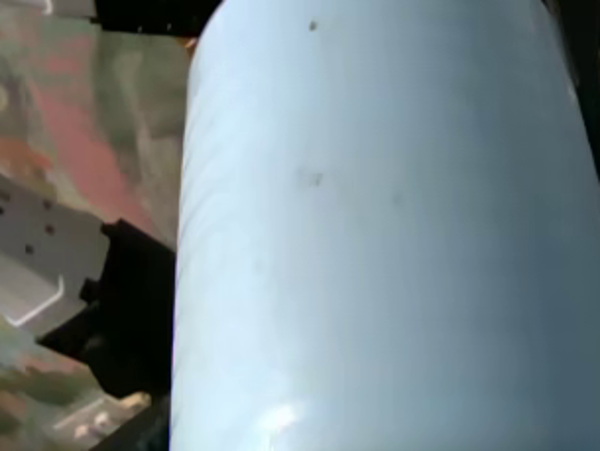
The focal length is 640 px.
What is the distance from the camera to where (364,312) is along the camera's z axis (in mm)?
65

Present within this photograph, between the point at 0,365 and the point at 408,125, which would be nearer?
the point at 408,125

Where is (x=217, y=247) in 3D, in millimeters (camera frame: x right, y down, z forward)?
(-9, 3, 79)

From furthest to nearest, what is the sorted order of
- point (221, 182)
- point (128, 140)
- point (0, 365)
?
point (0, 365) → point (128, 140) → point (221, 182)

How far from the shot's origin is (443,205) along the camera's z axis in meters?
0.07

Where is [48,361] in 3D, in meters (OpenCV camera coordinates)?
(-0.491, 0.269, 1.361)

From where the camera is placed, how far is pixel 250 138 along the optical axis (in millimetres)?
82

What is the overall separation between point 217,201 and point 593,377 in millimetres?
49

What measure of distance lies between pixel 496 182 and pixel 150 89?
3.135ft

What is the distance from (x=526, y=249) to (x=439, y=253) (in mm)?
10

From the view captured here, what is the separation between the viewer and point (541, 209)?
0.236 feet

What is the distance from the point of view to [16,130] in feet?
3.25

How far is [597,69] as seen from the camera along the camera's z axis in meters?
0.12

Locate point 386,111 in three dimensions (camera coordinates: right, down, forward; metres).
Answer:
(0.010, -0.014, 0.075)

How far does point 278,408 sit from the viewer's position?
6.4 centimetres

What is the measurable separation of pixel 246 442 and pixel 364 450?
1.2 cm

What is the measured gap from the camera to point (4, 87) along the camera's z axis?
950mm

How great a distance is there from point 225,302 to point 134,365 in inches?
14.60

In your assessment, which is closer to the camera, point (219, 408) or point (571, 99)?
point (219, 408)

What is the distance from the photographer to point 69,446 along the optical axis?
1542mm

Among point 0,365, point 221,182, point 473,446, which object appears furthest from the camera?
point 0,365

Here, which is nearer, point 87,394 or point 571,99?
point 571,99

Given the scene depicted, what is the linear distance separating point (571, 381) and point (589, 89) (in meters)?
0.08
